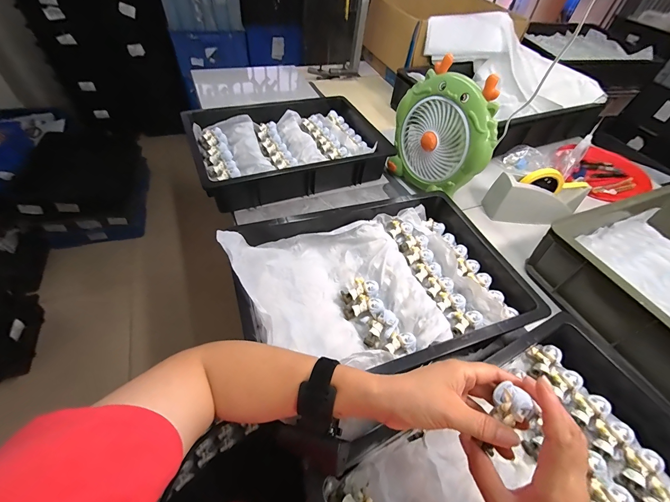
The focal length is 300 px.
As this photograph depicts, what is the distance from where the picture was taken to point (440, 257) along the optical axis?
0.554m

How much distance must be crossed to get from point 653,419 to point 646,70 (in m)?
2.036

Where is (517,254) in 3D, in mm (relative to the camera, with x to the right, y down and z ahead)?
(396, 7, 653)

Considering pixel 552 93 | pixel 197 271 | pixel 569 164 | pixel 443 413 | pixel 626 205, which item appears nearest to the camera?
pixel 443 413

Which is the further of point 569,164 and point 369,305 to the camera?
point 569,164

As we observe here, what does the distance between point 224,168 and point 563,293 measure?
2.412 feet

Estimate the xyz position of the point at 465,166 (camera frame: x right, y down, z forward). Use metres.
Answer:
(0.270, -0.175, 0.620)

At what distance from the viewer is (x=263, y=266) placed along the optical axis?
19.26 inches

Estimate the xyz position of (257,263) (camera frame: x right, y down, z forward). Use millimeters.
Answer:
(-121, 20, 477)

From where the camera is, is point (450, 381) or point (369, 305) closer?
point (450, 381)

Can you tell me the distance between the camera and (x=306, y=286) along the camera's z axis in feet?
1.653

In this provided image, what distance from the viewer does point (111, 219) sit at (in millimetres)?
1856

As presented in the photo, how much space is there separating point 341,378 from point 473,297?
31.6cm

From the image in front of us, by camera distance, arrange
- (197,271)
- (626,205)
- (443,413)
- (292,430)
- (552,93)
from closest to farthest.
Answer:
1. (443,413)
2. (292,430)
3. (626,205)
4. (552,93)
5. (197,271)

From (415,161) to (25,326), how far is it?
5.424ft

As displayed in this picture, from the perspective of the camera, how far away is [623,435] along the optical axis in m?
0.383

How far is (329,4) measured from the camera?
5.875ft

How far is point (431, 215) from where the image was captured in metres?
0.632

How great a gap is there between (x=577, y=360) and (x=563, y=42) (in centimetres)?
144.4

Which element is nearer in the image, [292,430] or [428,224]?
[292,430]

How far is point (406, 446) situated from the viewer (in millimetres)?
359

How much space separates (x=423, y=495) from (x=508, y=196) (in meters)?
0.589

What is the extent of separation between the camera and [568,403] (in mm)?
428
